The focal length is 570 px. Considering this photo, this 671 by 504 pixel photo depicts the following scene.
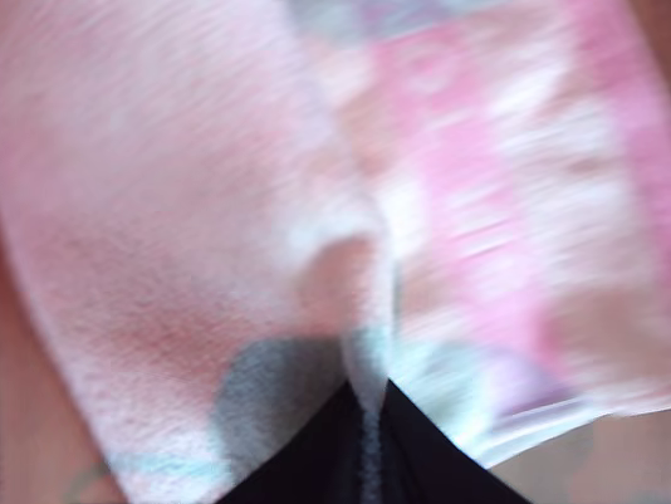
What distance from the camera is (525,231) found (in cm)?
15.8

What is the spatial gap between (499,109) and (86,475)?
0.481ft

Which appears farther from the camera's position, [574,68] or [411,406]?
[574,68]

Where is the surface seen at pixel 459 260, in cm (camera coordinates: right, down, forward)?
(3.4, 0.2, 15.7)

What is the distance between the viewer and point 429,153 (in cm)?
15.7

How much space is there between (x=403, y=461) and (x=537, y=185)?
0.098 m

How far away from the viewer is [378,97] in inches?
6.17

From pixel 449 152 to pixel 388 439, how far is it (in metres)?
0.086

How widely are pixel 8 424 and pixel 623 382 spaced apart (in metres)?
0.166

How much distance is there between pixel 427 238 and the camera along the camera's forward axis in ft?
0.513

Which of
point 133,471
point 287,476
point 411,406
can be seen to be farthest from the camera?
point 133,471

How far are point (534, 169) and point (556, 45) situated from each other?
0.110 ft

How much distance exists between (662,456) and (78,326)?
16.6 centimetres

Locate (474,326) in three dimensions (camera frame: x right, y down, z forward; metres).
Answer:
(0.039, 0.021, 0.156)

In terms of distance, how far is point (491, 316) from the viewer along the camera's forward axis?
15.7 cm

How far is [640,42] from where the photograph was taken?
16.0cm

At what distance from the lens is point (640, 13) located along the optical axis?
161 mm

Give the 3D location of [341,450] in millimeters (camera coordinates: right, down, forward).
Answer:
(1, 33, 93)

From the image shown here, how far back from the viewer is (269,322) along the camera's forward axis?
0.148 metres

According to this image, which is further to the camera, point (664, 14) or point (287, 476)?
point (664, 14)

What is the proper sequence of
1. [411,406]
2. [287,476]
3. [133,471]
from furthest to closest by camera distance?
1. [133,471]
2. [411,406]
3. [287,476]

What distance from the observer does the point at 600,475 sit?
158 millimetres

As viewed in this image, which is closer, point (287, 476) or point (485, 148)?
point (287, 476)
